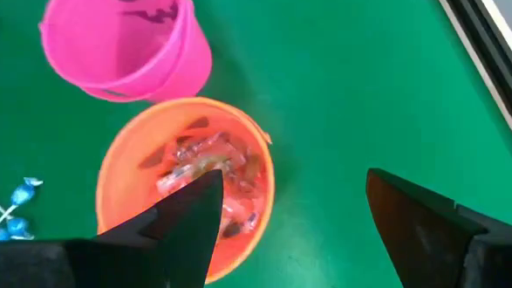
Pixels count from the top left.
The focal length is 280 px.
Prompt: does the gripper need to shift left to line up with the orange bucket at (x=133, y=177)
Response: Yes

Prompt: What's the approach-axis offset to the orange bucket at (x=133, y=177) from the fingertips? Reply in plain English.
Response: 13.5 cm forward.

